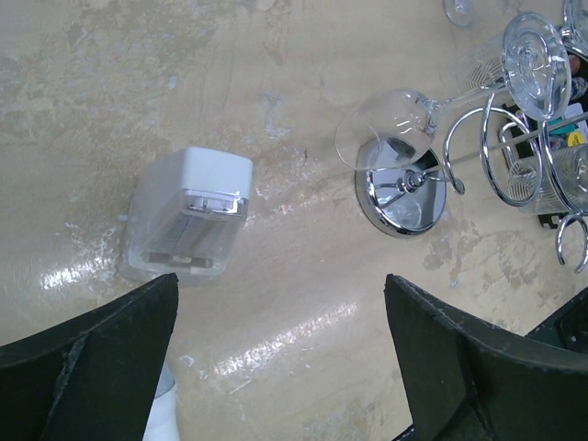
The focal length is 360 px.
From where the camera sits, does the point at (144,386) lie nearer than the point at (54,168)? Answer yes or no.
Answer: Yes.
Okay, the point at (138,238) versus the point at (438,243): which one's closer to the camera?
Answer: The point at (138,238).
Where along the depth axis is the point at (166,424), counting from the camera in millimeters?
Answer: 313 mm.
Please compare the point at (357,173) and the point at (266,422) and say which is nearer to the camera.
Answer: The point at (266,422).
How far is it from the point at (266,422) over to the point at (54,168) in millimeters?
Answer: 336 mm.
